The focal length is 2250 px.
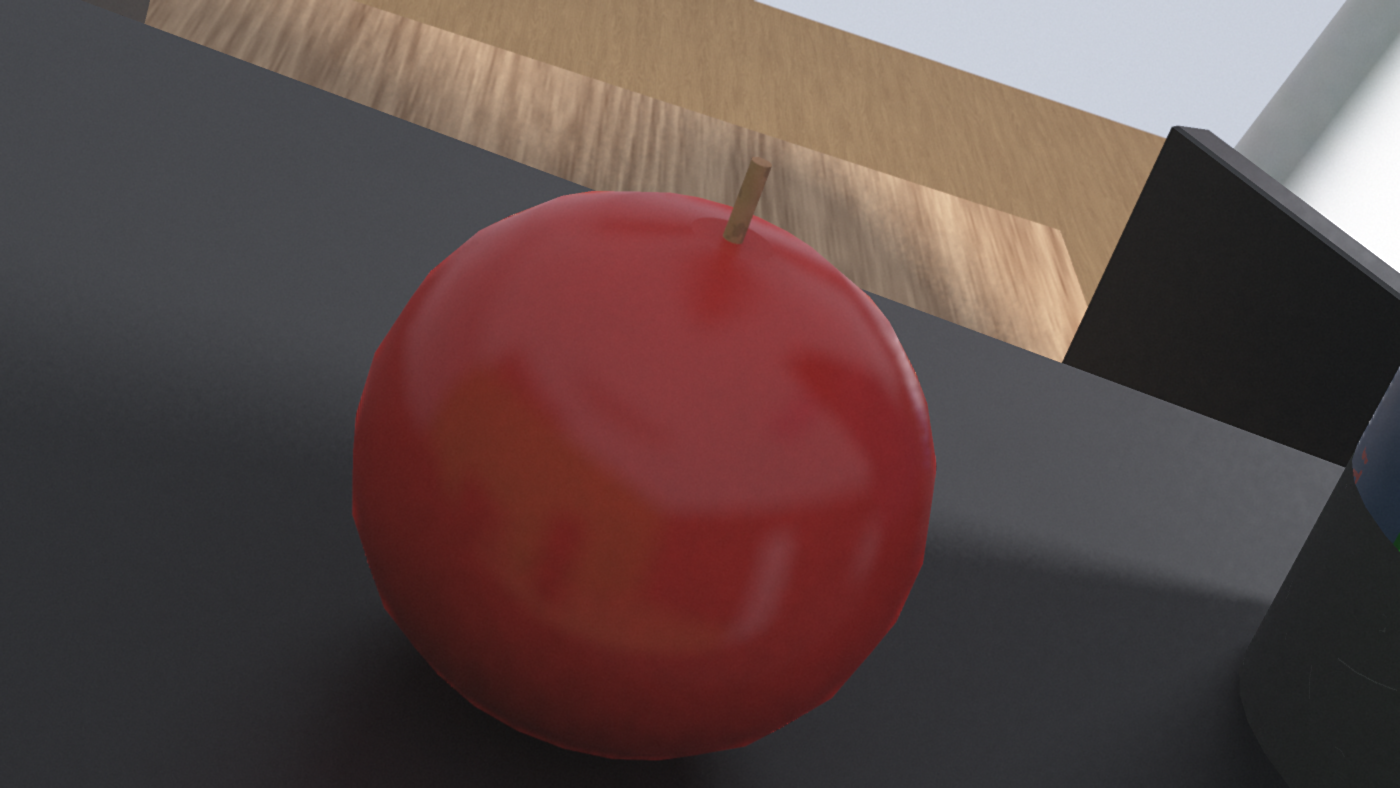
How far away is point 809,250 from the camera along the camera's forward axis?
0.898 feet

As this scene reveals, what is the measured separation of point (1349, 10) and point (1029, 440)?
15.56 inches

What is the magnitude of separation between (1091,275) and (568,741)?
3866 mm

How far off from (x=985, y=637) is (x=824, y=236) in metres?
0.989

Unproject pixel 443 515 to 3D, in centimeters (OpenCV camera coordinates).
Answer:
(-2.9, 1.4, 25.1)

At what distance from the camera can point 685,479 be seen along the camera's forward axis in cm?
24.3

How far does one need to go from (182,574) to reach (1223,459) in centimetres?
22.0

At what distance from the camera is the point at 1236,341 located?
599 mm

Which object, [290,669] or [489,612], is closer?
[489,612]

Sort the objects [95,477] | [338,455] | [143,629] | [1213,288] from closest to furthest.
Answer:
[143,629]
[95,477]
[338,455]
[1213,288]

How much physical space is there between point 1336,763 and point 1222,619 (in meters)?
0.050

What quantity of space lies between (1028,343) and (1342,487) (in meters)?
0.947

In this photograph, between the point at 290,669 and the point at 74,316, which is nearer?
the point at 290,669

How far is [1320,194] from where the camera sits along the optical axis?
2.395 feet

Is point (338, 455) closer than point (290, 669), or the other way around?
point (290, 669)

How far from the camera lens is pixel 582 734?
0.853 feet

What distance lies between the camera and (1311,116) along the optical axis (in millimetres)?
736

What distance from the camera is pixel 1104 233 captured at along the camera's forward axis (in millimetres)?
4280

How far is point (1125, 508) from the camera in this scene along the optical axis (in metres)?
0.396

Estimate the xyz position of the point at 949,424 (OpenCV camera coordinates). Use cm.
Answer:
(4.5, 0.5, 40.1)

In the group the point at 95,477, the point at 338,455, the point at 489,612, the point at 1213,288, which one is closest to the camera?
the point at 489,612

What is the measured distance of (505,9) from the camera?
13.918 feet

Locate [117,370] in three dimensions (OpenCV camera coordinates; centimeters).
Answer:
(-8.3, -0.3, 32.3)
